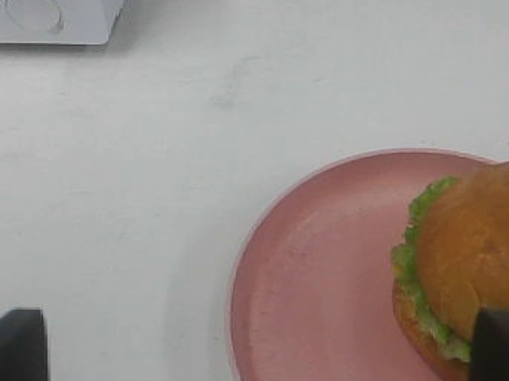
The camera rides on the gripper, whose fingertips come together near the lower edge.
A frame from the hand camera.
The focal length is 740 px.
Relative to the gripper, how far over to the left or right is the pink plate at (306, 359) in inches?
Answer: 1.1 right
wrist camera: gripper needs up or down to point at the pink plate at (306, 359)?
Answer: down
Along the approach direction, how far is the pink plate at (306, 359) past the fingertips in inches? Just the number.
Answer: 8.3
